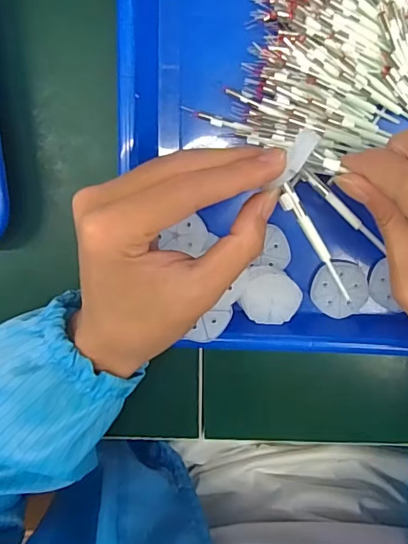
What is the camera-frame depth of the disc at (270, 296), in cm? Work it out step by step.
Opposite edges: (238, 297), (302, 297)
Actual span across the view ~ 4.2 cm
Span in the image = 302 - 238 = 64 px
Focal length ~ 490 px
Depth = focal length * actual span / span in the image = 490 * 4.2 / 64 = 32.2 cm
